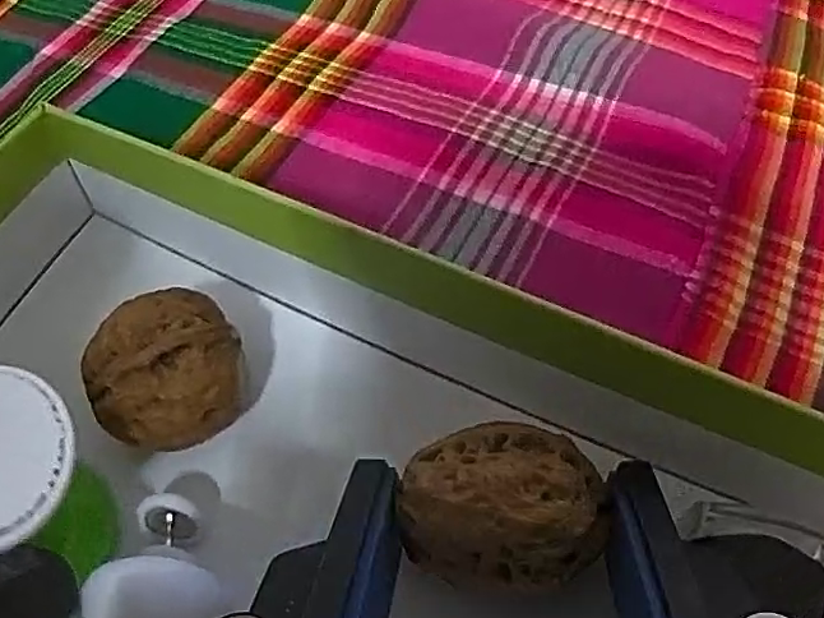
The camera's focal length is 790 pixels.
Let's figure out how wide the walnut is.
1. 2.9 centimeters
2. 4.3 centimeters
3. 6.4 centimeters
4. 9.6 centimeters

1.

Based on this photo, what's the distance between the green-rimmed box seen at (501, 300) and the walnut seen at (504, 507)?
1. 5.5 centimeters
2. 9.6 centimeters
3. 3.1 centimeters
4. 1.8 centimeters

3.

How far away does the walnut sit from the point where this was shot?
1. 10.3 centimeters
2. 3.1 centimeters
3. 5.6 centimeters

1.

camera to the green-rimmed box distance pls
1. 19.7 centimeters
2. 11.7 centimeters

2.

